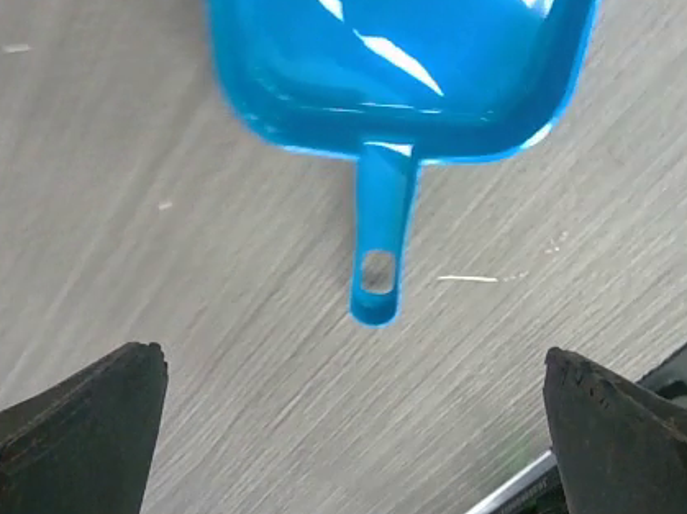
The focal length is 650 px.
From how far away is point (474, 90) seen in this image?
0.737 ft

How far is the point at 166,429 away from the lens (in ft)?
1.044

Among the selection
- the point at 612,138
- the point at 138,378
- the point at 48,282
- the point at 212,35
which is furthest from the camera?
the point at 48,282

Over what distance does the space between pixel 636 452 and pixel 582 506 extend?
1.15 inches

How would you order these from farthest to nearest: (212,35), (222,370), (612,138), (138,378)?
(222,370) → (612,138) → (212,35) → (138,378)

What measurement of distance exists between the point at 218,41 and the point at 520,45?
0.100 m

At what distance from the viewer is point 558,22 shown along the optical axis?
0.689 ft

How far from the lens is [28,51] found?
228 mm

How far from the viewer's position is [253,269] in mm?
269

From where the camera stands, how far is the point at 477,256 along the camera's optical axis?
260mm

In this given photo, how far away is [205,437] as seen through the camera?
32.0cm

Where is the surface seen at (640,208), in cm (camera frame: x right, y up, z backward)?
(11.5, 1.9, -24.5)

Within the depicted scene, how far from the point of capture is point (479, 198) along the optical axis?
247 mm

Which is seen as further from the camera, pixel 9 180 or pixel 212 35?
pixel 9 180

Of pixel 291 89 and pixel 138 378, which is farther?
pixel 291 89

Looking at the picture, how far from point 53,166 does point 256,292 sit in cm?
9.2

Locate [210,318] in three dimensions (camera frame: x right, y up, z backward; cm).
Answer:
(-5.8, -2.7, -28.3)

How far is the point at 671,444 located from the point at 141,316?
9.40 inches

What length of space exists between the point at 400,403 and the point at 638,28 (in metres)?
0.186

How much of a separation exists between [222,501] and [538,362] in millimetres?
185

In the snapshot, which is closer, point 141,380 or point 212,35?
point 141,380

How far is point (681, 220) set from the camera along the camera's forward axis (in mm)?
247

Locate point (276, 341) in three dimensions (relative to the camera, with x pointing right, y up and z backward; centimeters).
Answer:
(-3.0, -3.8, -28.7)
